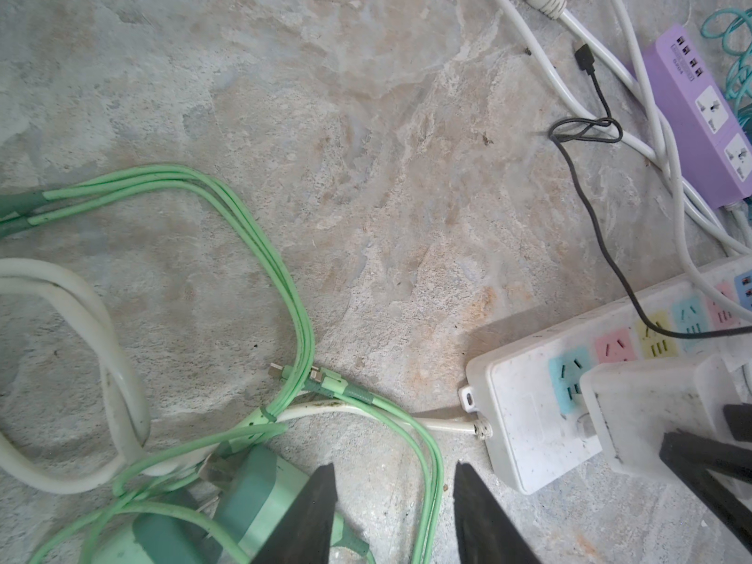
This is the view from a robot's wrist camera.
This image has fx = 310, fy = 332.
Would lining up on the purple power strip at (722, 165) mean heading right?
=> yes
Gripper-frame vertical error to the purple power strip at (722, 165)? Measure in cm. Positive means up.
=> 6.1
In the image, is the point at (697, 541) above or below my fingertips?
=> below
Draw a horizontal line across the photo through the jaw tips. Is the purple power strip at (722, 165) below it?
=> no
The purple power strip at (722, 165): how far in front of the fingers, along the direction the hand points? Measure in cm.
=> 24.1
